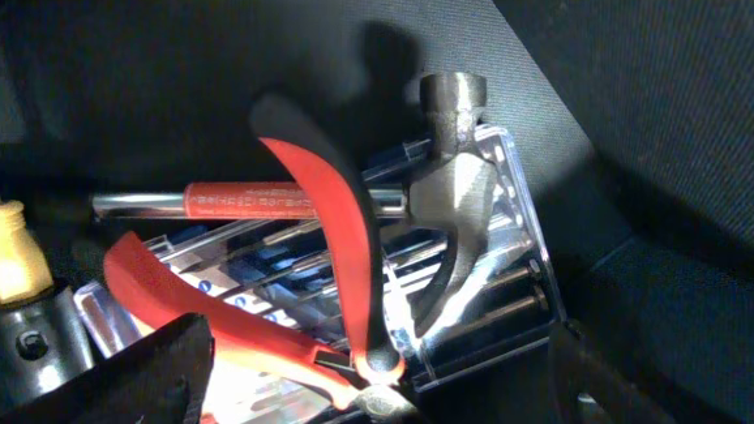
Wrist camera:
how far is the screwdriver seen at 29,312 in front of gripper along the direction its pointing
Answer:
Roughly 6 millimeters ahead of the tips.
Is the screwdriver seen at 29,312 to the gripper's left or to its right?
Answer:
For the screwdriver seen at 29,312, it's left.
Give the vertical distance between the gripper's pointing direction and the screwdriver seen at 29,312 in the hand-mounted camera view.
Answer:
2 millimeters up in the tool frame.
